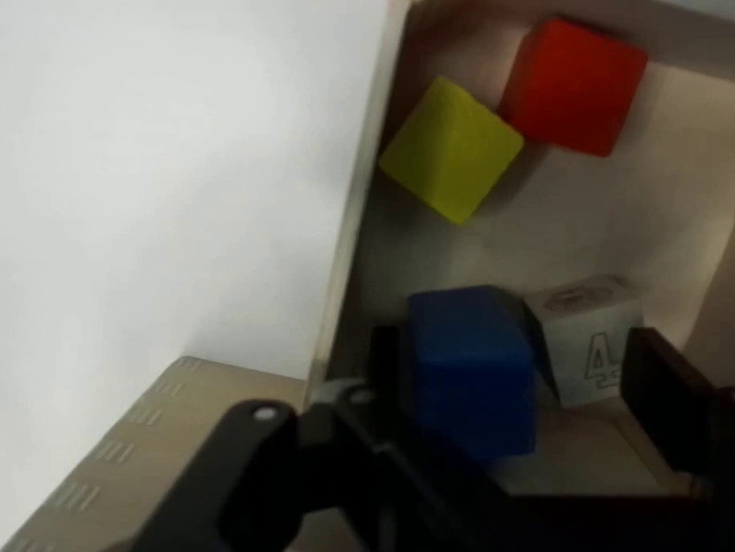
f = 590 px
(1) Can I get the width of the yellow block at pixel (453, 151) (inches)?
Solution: 1.2 inches
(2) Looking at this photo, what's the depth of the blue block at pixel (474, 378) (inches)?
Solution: 6.0 inches
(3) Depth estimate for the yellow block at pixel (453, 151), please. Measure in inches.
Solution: 6.4 inches
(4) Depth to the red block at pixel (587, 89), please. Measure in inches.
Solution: 6.3 inches
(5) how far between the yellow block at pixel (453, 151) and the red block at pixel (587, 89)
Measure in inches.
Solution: 1.5 inches
